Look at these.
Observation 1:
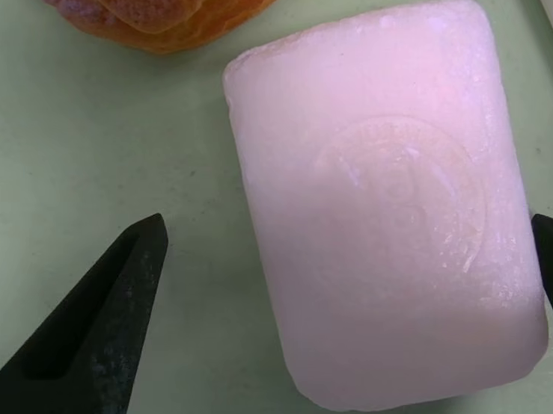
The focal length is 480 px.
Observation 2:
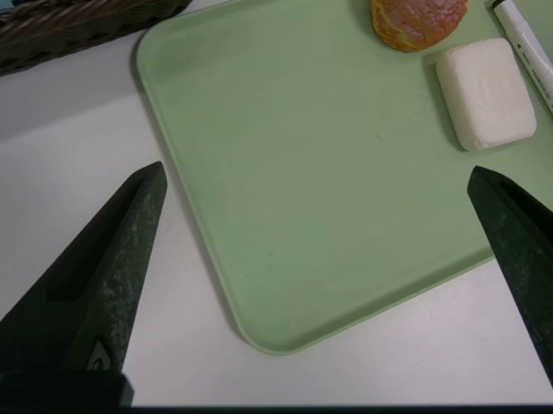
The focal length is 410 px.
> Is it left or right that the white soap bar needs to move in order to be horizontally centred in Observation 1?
Left.
